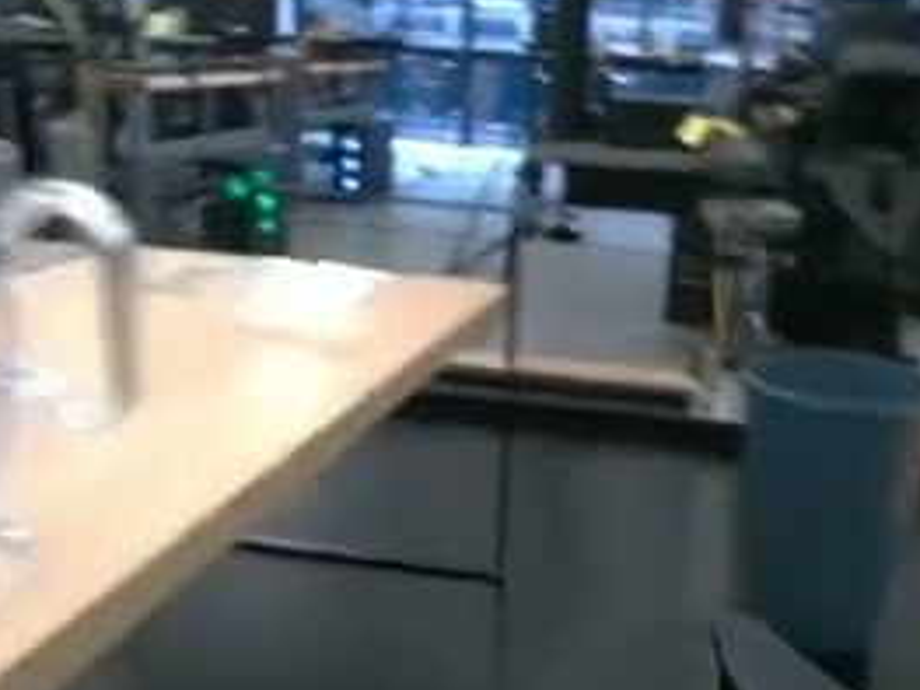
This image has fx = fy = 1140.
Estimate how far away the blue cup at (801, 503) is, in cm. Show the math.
True span ≈ 7.1 cm
Edge pixels: (742, 486), (900, 532)
Apparent span = √((900 − 742)² + (532 − 486)²) = 165 px
Depth = focal length × true span / apparent span = 1140 × 7.1 / 165 = 49.1 cm
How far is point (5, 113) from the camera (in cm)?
467.3
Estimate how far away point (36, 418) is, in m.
0.319
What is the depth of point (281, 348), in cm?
40.4
